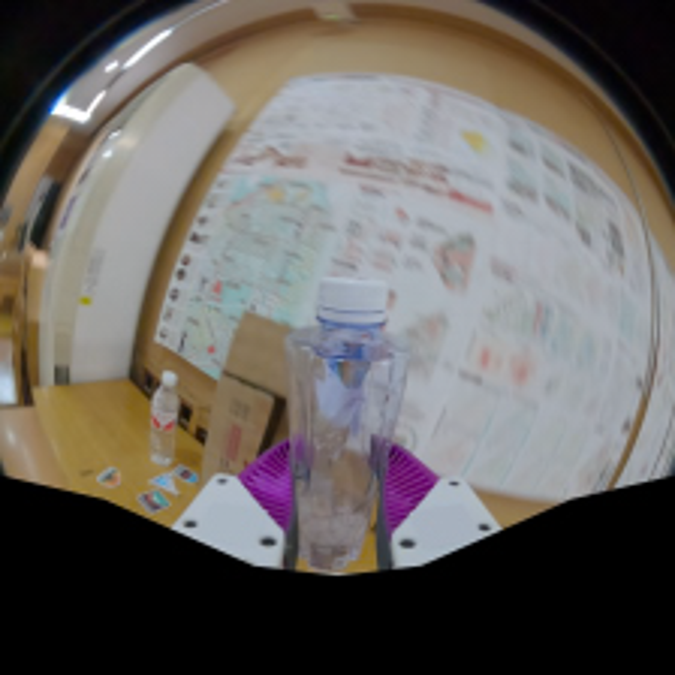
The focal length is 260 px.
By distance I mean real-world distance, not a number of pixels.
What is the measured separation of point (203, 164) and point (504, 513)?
1.529 m

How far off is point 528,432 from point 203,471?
0.728 m

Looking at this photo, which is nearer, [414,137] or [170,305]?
[414,137]

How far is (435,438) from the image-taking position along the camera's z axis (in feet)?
1.717

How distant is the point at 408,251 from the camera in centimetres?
55.6

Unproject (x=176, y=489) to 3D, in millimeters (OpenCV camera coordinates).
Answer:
(-339, 321, 399)

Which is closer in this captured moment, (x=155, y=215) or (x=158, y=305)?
(x=155, y=215)

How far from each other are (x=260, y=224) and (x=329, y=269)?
24.8 cm

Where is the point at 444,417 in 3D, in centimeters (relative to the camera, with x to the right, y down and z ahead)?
(23.2, 17.6, 52.2)

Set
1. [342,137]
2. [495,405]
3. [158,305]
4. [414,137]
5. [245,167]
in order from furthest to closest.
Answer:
[158,305], [245,167], [342,137], [414,137], [495,405]

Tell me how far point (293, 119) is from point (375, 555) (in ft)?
4.145

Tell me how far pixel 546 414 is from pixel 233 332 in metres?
0.824

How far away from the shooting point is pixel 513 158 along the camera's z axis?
48.9 centimetres

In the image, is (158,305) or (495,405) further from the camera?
(158,305)

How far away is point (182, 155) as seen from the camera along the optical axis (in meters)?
0.597

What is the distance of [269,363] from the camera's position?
1.327 ft

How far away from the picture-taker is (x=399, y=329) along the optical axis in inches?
21.73

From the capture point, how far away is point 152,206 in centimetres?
59.9

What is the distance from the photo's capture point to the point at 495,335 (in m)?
0.506

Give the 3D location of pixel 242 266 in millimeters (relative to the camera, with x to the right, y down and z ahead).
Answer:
(-253, -185, 652)

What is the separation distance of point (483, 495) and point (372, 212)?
0.761 meters

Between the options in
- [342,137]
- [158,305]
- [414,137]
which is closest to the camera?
[414,137]

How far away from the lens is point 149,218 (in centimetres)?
60.9
